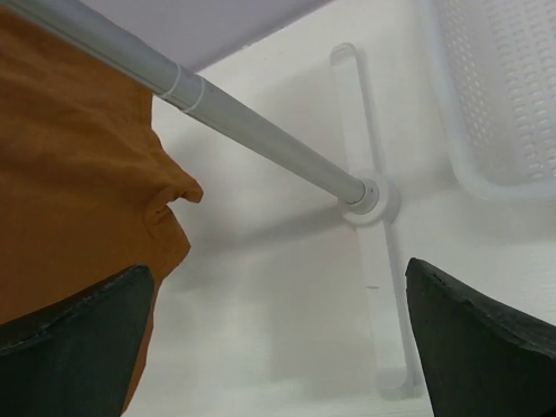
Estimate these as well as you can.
Is distance camera to point column 266, row 47 smaller than 30 cm?
No

Point column 271, row 8 from point column 369, row 275, distance? (Unit: centimetres) Leave out the unit.
36.1

point column 50, row 62 vs point column 271, row 8, which is further away
point column 271, row 8

Would you say point column 344, row 1 sits under 31 cm away from the camera?
No

closer to camera: point column 199, row 36 or point column 369, row 275?
point column 369, row 275

Depth to point column 270, row 342, please. (Unit: centimetres) Leave out the unit.
47.2

Distance from point column 266, row 47 to point column 50, row 62? (Unit: centimetres) Leave out the unit.
31.2

